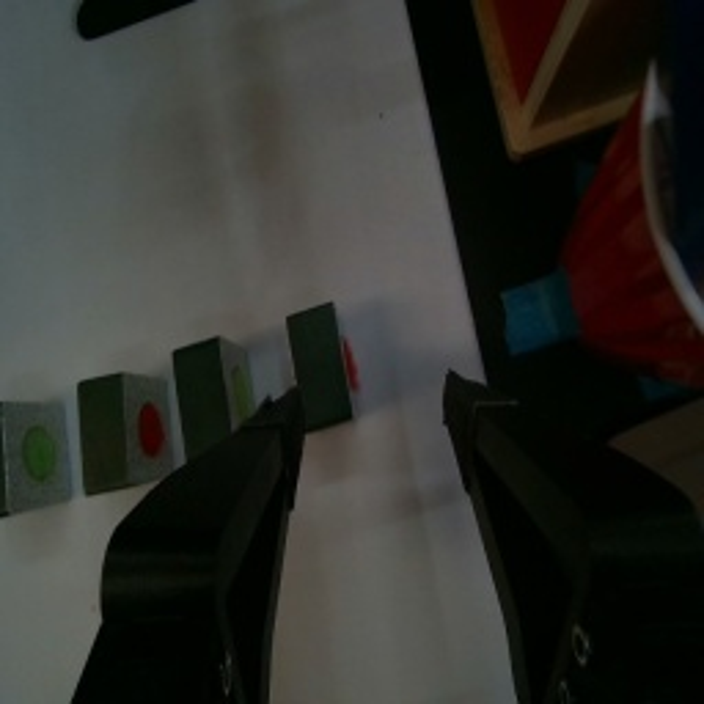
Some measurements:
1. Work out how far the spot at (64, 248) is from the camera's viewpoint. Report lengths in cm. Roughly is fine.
23
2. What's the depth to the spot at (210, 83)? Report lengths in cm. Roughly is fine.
24
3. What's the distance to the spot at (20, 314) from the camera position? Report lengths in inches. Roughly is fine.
9
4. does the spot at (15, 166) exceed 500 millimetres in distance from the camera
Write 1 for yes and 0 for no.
0
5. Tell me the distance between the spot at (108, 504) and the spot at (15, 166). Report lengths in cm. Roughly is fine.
15
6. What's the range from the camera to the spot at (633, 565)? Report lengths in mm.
71
